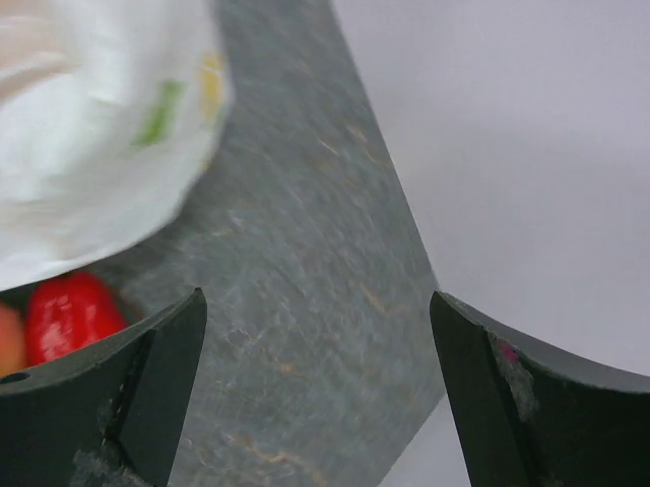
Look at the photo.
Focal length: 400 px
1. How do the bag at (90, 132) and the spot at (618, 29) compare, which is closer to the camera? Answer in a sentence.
Checking the bag at (90, 132) against the spot at (618, 29), the one with less depth is the bag at (90, 132).
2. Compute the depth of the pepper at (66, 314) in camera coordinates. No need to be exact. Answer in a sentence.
Measured from the camera, the pepper at (66, 314) is 12 inches away.
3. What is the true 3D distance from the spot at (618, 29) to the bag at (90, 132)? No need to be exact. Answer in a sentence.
The 3D distance between the spot at (618, 29) and the bag at (90, 132) comes to 19 inches.
